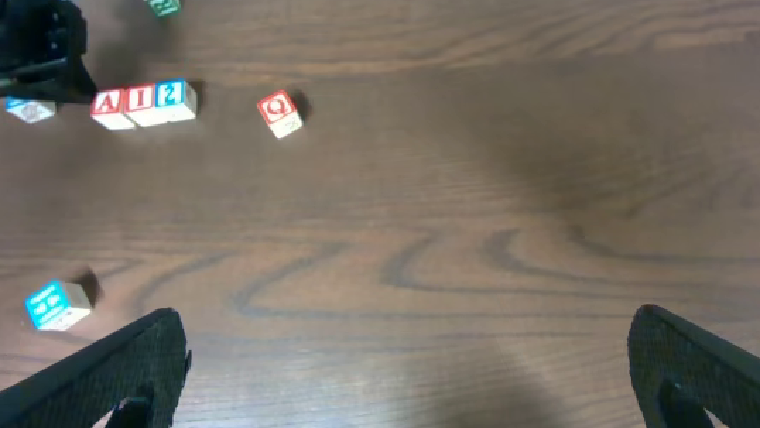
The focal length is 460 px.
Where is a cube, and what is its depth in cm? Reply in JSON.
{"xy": [57, 304], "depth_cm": 38.7}
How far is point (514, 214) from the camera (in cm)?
42.5
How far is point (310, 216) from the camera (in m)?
0.435
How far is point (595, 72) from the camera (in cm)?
47.5
